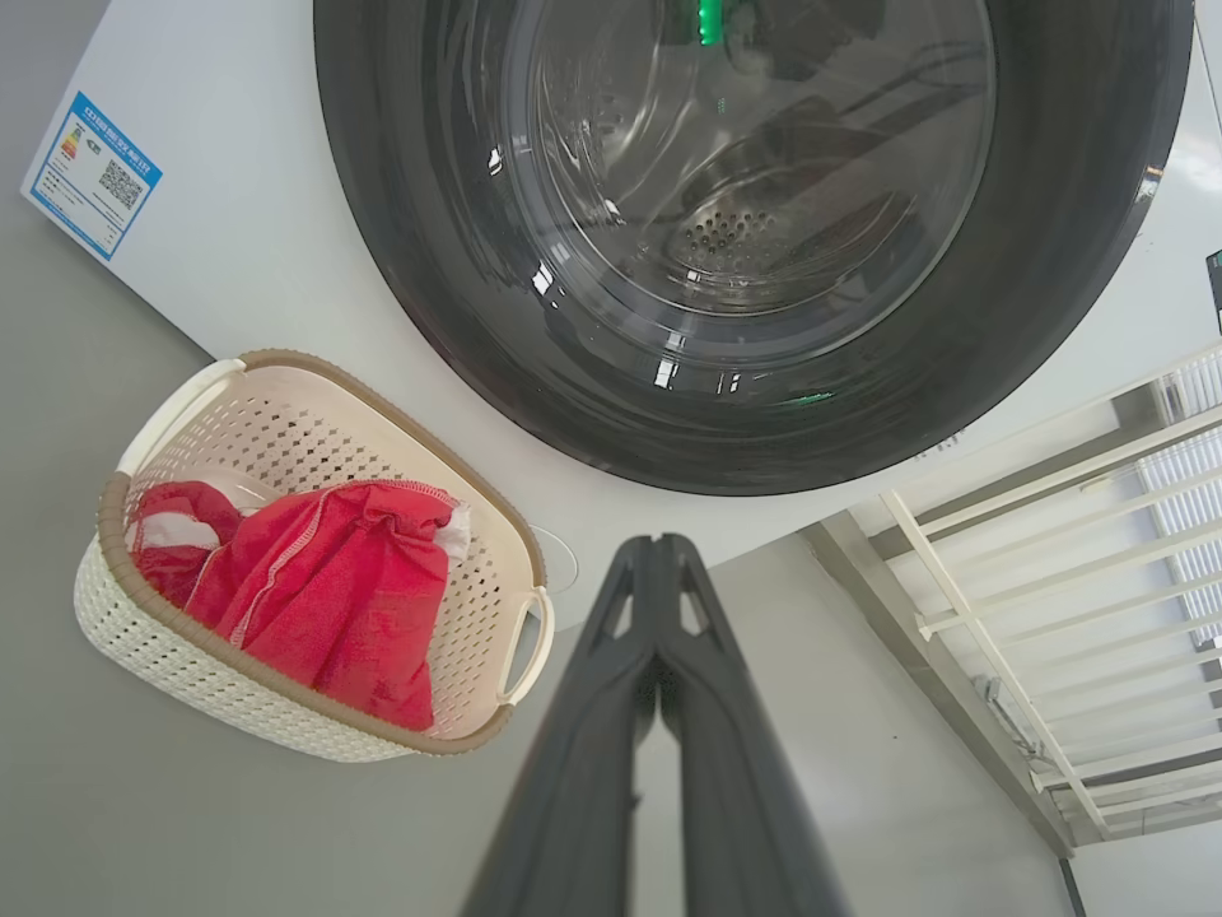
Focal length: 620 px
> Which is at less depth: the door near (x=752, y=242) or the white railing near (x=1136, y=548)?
door
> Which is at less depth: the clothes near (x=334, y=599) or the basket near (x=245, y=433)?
clothes
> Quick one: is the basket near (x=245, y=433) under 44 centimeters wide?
yes
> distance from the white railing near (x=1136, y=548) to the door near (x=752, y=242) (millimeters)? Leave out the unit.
1630
